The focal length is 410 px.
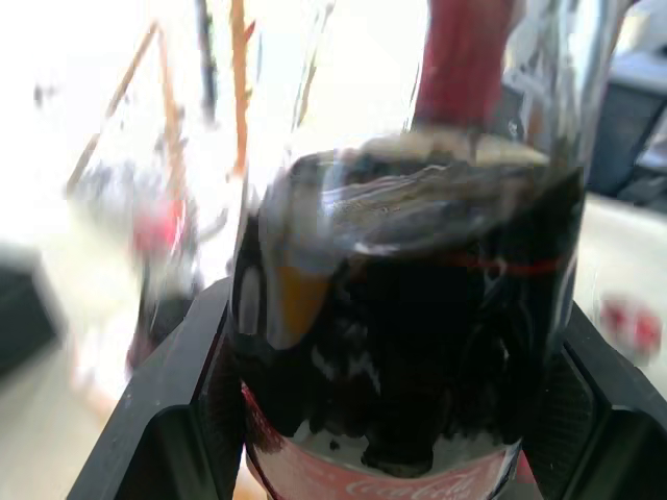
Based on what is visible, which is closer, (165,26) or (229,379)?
(229,379)

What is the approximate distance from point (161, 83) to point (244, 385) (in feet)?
1.41

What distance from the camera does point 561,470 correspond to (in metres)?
0.06

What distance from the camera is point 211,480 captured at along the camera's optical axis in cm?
6.4

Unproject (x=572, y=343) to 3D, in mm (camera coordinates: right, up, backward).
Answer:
(39, -15, -67)

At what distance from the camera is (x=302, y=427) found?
6.1cm

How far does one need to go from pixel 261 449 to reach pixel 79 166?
0.50 metres

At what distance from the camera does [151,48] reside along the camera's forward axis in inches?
16.22

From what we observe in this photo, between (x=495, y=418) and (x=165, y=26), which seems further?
(x=165, y=26)

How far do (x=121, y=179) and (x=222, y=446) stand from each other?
0.44 metres

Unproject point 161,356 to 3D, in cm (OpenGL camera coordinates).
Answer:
(-2.7, -1.7, -6.5)

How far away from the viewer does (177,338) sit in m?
0.07

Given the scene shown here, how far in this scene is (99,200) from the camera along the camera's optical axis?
0.46 metres

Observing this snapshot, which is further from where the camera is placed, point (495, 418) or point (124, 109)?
point (124, 109)

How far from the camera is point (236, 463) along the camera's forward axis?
0.07 metres

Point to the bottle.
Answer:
[406,344]

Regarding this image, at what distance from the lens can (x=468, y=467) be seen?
64 mm

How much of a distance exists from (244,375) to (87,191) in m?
0.49
